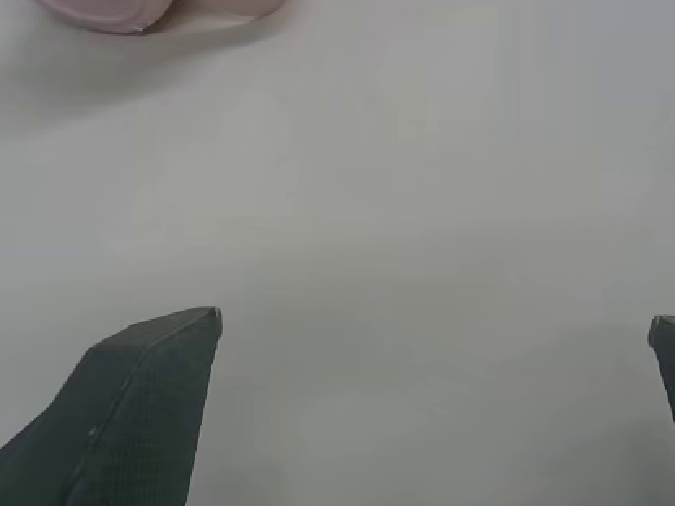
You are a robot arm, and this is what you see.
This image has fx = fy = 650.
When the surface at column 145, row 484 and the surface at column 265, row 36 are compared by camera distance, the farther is the surface at column 265, row 36.
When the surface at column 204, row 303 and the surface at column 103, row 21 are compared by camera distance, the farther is the surface at column 103, row 21.
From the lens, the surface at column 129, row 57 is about 19 centimeters away.
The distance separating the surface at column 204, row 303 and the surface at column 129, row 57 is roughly 9 centimeters.
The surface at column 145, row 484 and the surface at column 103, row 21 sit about 15 centimeters from each other.
